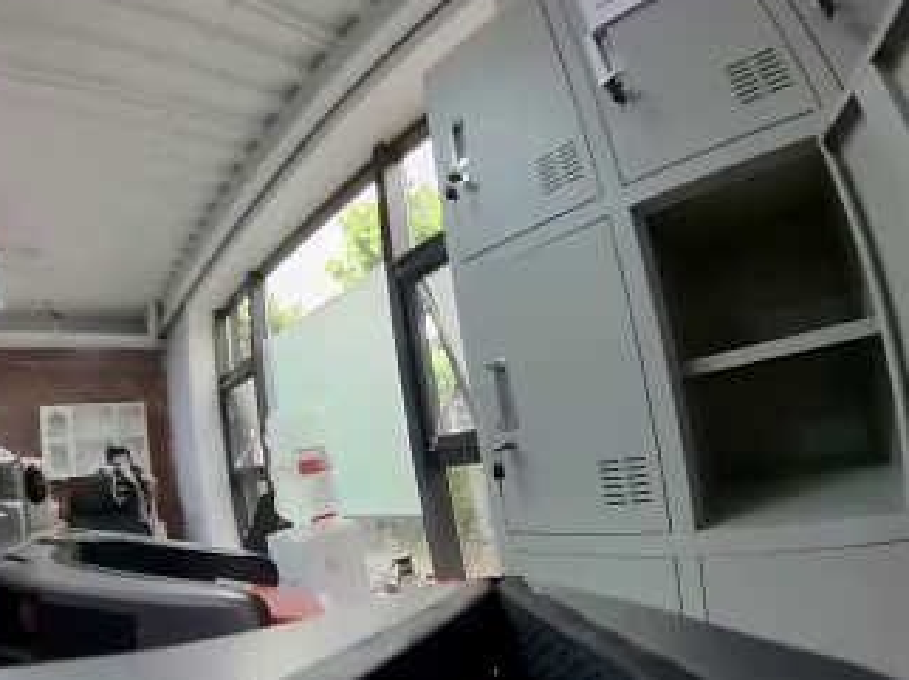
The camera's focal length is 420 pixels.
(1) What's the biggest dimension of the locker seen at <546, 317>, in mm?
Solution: 401
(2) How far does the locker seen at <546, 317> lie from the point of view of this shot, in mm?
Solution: 586
